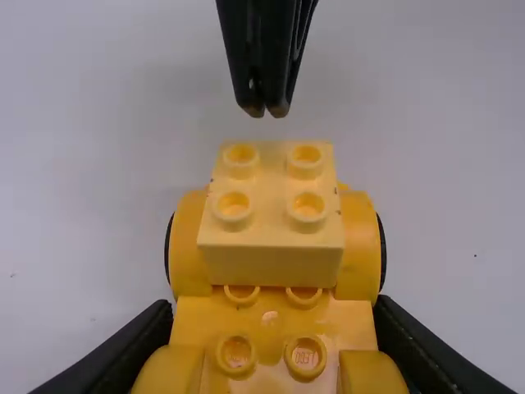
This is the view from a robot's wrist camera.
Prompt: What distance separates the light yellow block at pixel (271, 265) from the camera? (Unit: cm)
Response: 7.4 cm.

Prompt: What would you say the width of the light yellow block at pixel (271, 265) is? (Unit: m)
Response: 0.032 m.

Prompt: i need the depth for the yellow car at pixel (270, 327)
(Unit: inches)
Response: 3.0 in.

